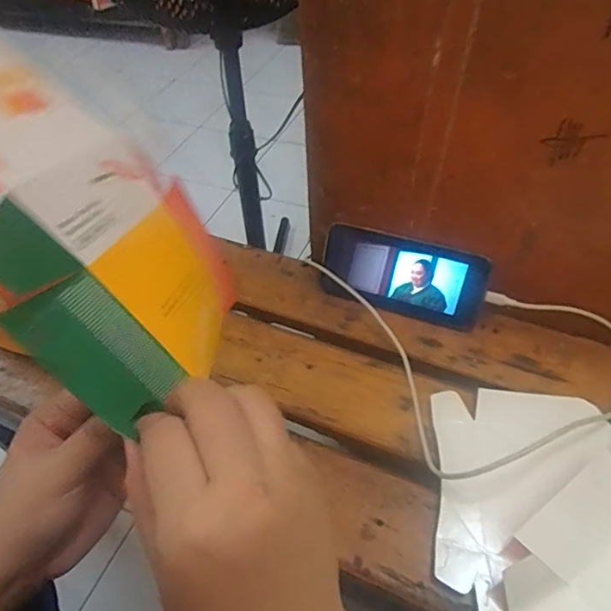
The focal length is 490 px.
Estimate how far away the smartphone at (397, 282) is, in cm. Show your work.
Opposite edges: (324, 252), (484, 296)
True size parallel to the image plane ≈ 17.3 cm
Apparent size = √((484 - 324)² + (296 - 252)²) = 166 px
Depth = focal length × true size / apparent size = 490 × 17.3 / 166 = 51.1 cm
